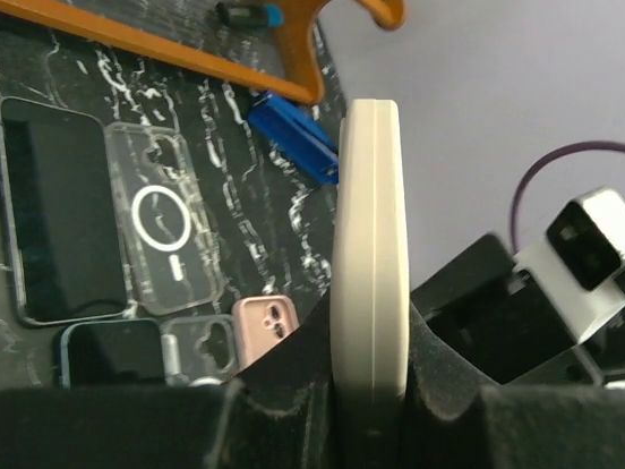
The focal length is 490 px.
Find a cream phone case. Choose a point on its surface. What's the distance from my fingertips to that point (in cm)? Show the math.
Where the fingertips would meet: at (368, 298), depth ≈ 14.9 cm
Cream phone case: at (369, 252), depth ≈ 8.0 cm
Forward = object depth − fingertip depth = 8.0 − 14.9 = -6.9 cm
Right of the fingertips ≈ 0.1 cm
Down from the fingertips ≈ -1.6 cm
Total distance = √(forward² + right² + down²) = √((-6.9)² + 0.1² + (-1.6)²) = 7.1 cm
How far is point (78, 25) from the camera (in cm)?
35.1
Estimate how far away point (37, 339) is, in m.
0.290
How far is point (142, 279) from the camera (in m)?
0.363
